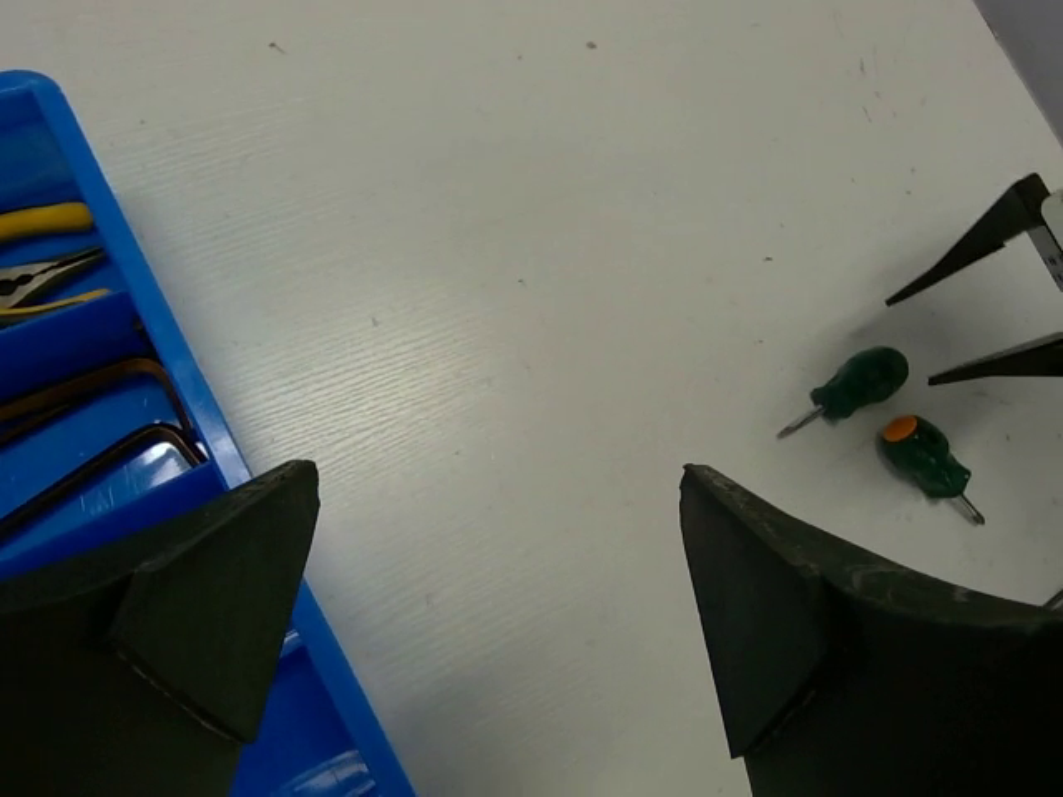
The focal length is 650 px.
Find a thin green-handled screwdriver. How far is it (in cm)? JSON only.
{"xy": [914, 444], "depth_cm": 40.8}
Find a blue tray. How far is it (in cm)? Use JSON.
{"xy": [323, 746], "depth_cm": 30.4}
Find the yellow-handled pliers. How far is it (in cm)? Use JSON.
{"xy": [68, 216], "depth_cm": 31.5}
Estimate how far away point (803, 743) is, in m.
0.084
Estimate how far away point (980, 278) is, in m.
0.497
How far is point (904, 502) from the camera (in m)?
0.430
